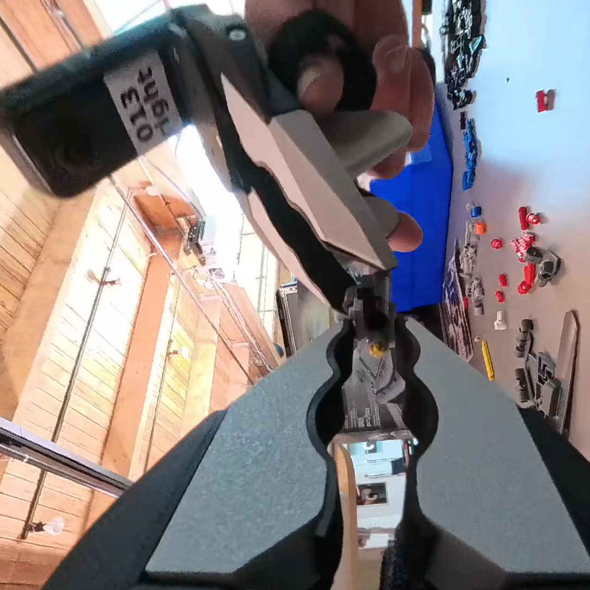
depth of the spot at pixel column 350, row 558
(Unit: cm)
It's roughly 36 centimeters from the lens.
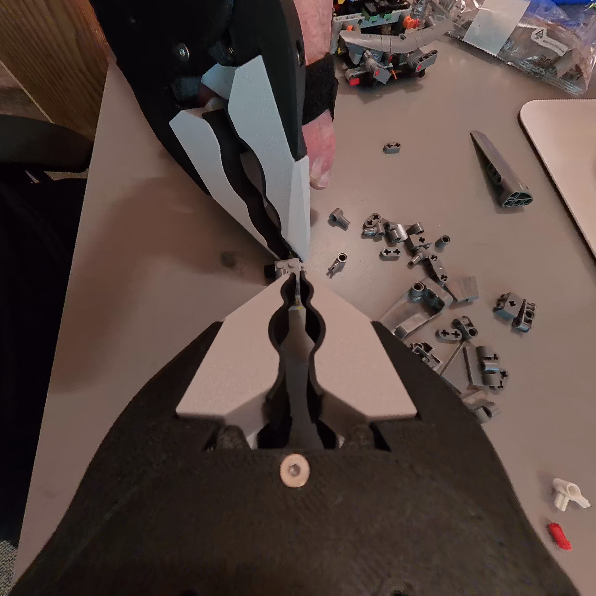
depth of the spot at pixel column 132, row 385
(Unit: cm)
It's roughly 15 centimeters from the lens.
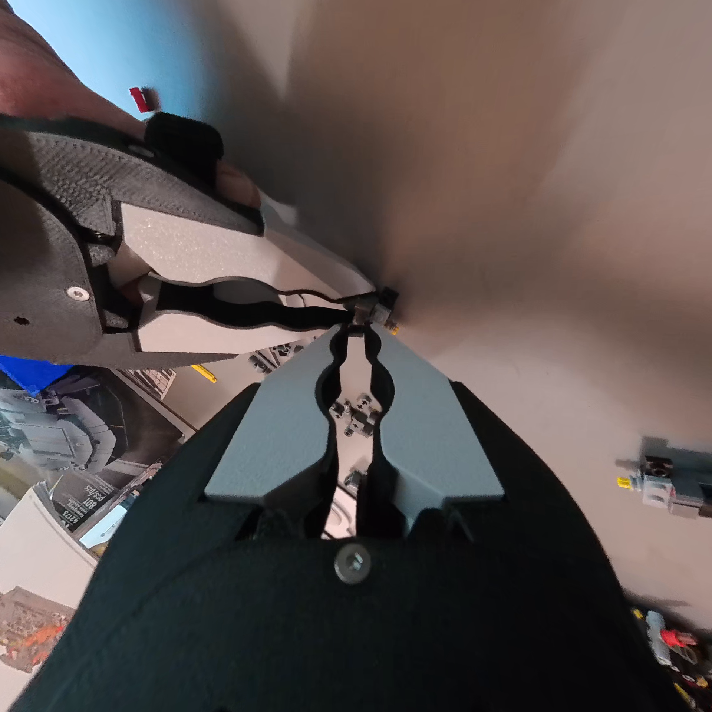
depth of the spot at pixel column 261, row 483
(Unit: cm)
It's roughly 7 centimeters from the lens.
